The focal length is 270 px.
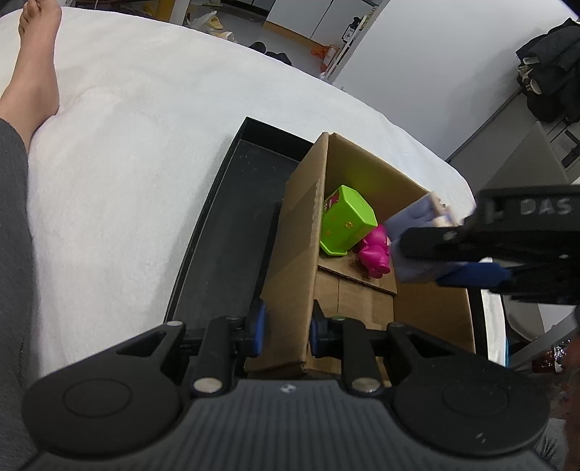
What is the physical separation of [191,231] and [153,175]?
0.260 ft

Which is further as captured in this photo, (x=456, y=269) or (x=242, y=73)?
(x=242, y=73)

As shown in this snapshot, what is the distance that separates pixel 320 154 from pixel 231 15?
281.0cm

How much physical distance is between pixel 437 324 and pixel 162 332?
215 millimetres

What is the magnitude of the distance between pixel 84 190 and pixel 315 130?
1.164 ft

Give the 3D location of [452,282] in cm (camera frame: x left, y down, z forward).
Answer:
(-11.4, 2.7, 16.0)

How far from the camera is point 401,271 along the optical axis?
0.150 meters

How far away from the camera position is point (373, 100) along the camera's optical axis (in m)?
1.370

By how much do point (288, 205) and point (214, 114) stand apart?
21.9cm

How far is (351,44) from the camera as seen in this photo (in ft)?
3.972

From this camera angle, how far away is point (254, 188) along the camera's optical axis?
0.943 ft

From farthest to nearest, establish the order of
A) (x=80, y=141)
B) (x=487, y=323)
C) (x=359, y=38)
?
(x=359, y=38)
(x=487, y=323)
(x=80, y=141)

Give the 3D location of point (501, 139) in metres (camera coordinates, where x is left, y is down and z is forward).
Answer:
(-1.196, -0.583, 1.072)

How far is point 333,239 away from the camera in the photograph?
0.248 metres

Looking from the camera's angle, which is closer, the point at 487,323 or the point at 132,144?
the point at 132,144

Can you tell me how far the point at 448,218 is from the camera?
5.71 inches

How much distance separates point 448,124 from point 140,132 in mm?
1691

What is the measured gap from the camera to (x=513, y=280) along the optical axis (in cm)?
12.8

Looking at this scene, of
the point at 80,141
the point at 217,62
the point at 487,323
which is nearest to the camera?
the point at 80,141

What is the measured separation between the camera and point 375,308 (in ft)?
0.829

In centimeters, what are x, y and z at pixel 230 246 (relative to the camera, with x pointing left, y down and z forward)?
(5.2, 0.2, 24.2)

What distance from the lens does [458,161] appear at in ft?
4.648

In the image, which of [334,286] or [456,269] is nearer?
[456,269]
